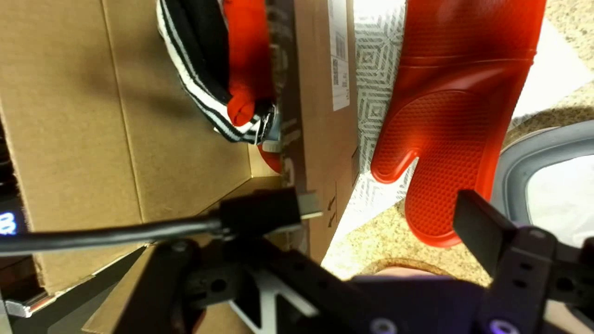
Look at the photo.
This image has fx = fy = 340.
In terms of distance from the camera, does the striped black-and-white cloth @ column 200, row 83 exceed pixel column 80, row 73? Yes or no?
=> yes
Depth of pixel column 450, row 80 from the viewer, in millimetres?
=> 394 mm
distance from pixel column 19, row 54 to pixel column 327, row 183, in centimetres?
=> 21.9 cm
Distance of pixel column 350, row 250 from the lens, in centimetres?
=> 52.3 cm
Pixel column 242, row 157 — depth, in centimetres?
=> 49.2 cm
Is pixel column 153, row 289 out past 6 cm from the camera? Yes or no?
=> yes
